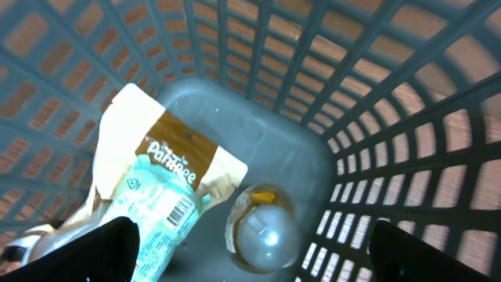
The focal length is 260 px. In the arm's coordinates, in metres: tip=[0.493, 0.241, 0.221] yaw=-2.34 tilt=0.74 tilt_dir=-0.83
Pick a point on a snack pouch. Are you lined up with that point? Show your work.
Snack pouch: pixel (157, 204)
Spot straight below the gripper: (245, 227)
Gap right in the image ≈ -0.073 m
Gap up in the image ≈ 0.013 m
Image right, in the arm's axes = (cos(yaw), sin(yaw)) = (cos(-2.34), sin(-2.34)) = (-0.696, -0.718)
Image up, in the arm's axes = (-sin(yaw), cos(yaw)) = (0.718, -0.696)
Move = gap right * image right + gap up * image up = -0.073 * (-0.696, -0.718) + 0.013 * (0.718, -0.696) = (0.060, 0.043) m
Target = tip + move = (0.493, 0.241) + (0.060, 0.043) = (0.553, 0.284) m
Distance to move = sqrt(0.060^2 + 0.043^2) = 0.074 m
Lined up (within 0.02 m)? 0.074 >= 0.02, so no
